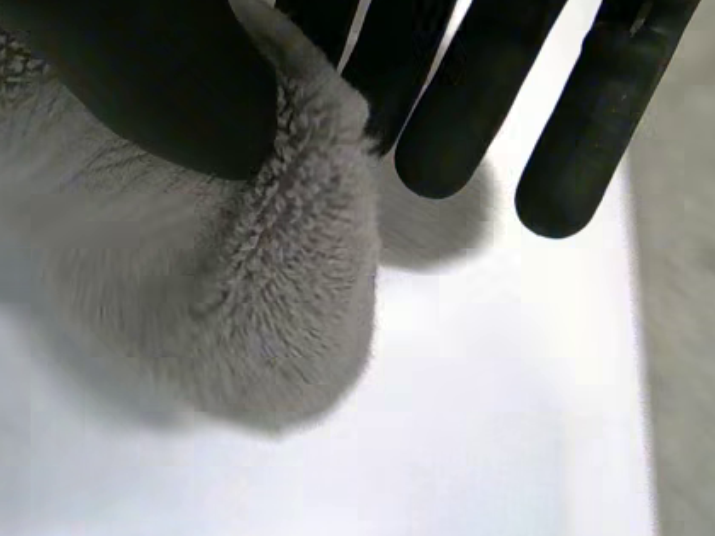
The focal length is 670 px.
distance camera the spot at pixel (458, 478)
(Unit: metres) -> 0.367m.
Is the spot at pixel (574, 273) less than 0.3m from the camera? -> No.
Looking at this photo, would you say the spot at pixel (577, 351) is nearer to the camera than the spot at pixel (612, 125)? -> No.
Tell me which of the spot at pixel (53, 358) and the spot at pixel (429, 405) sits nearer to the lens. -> The spot at pixel (53, 358).
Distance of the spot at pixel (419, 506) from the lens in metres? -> 0.339m.
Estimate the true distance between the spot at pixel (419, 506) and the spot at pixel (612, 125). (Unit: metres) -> 0.264m.
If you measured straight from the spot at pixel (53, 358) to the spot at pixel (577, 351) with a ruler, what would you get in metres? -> 0.392m.
